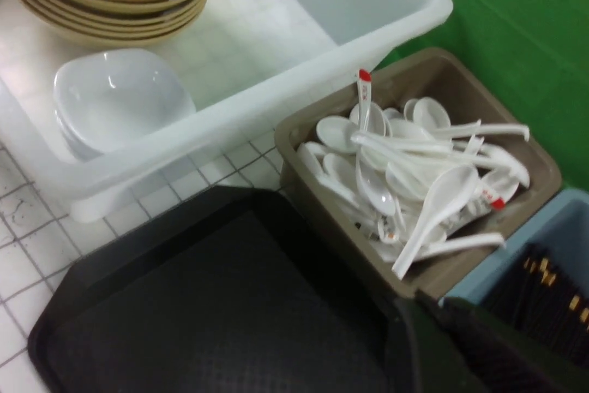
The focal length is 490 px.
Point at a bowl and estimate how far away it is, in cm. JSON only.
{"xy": [122, 96], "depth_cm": 52.1}
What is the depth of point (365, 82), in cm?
54.3
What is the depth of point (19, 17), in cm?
60.0
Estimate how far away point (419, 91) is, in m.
0.654
